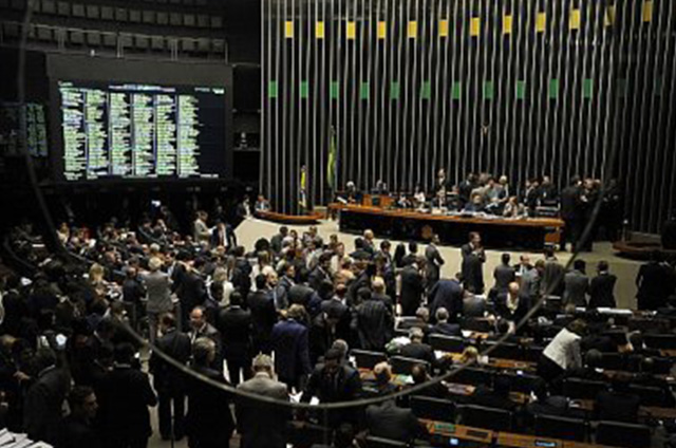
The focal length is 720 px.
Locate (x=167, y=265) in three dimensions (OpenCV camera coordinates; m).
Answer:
(-0.88, 0.21, 3.70)

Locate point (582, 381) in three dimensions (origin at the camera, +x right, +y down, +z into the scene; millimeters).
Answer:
(1793, 1158, 5273)

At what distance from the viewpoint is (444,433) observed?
15.0 ft

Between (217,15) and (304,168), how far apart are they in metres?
1.10

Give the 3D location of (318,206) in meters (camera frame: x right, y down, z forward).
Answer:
(-0.07, -0.06, 2.47)

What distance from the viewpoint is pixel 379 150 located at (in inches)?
115

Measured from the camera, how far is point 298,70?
4402 mm

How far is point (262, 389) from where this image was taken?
113 inches

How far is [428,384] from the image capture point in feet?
2.32

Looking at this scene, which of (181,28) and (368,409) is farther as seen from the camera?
(368,409)

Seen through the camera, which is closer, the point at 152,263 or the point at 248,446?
the point at 248,446

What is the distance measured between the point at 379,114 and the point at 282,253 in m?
0.84

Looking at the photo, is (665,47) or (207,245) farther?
(665,47)

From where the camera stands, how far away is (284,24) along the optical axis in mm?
1301

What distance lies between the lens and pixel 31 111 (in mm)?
814

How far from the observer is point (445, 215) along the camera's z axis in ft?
12.1

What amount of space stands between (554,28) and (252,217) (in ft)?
5.12

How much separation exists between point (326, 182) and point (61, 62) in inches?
35.5

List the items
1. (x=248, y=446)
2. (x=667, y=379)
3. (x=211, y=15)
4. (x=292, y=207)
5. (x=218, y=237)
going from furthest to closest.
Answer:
(x=667, y=379) → (x=248, y=446) → (x=292, y=207) → (x=218, y=237) → (x=211, y=15)

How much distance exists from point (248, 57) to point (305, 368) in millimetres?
3362

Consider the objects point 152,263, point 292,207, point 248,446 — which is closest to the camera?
point 292,207

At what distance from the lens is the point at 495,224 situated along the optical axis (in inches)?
148

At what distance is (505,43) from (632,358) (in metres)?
4.90
